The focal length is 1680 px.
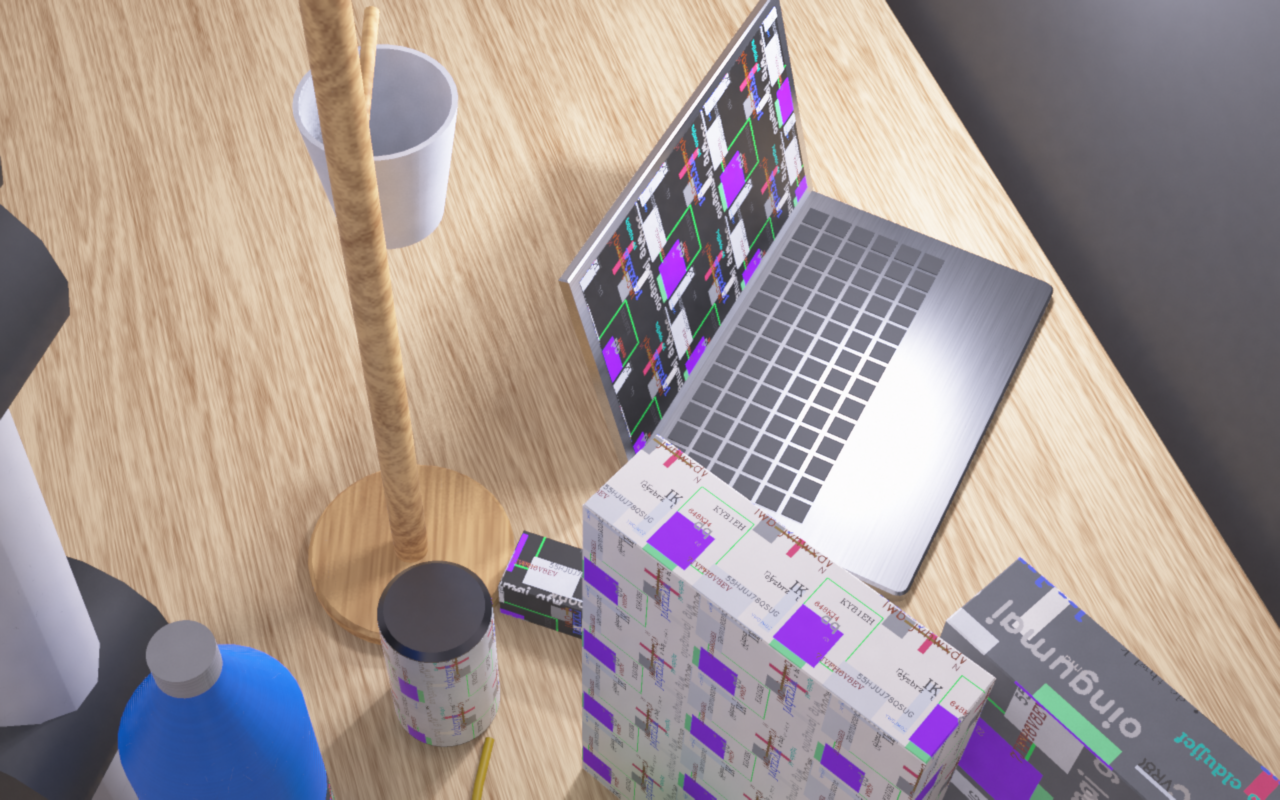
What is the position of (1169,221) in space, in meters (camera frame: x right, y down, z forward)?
(0.365, -0.123, 1.162)

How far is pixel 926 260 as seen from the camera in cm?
126.8

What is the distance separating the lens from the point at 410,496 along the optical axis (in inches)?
40.96

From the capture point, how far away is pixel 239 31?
1.411 meters

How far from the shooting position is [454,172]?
1325 mm

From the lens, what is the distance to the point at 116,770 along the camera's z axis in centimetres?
92.5

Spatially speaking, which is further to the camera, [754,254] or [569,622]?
[754,254]

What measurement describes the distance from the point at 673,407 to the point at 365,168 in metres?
0.421

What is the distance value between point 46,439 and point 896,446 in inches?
23.20

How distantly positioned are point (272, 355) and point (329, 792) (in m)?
0.429

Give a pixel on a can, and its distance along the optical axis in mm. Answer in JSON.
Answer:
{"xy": [440, 652], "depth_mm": 945}

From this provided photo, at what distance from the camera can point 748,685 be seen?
0.792 meters

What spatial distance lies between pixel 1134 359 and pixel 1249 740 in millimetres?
313

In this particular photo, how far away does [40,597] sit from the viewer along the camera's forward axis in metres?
0.765

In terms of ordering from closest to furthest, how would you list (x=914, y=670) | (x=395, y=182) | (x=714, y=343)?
1. (x=914, y=670)
2. (x=395, y=182)
3. (x=714, y=343)

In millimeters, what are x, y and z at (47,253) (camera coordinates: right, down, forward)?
(-230, -57, 653)

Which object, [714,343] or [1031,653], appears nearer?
[1031,653]

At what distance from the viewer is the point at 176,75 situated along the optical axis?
1.379m
